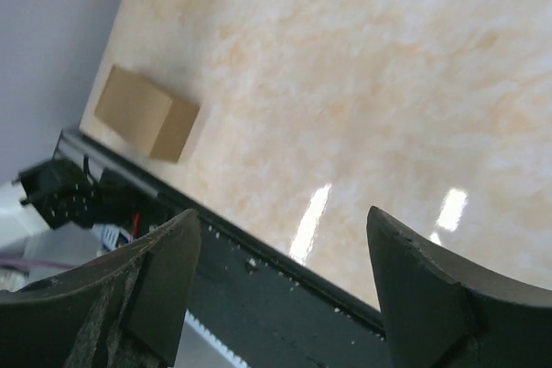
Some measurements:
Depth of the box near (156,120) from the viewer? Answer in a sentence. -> The camera is separated from the box near (156,120) by 50.2 cm.
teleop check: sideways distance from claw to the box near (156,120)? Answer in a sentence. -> The left/right displacement of the box near (156,120) relative to the tool tip is 18.7 cm to the left.
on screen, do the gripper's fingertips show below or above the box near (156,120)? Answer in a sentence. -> The gripper's fingertips appear below the box near (156,120) in the camera image.
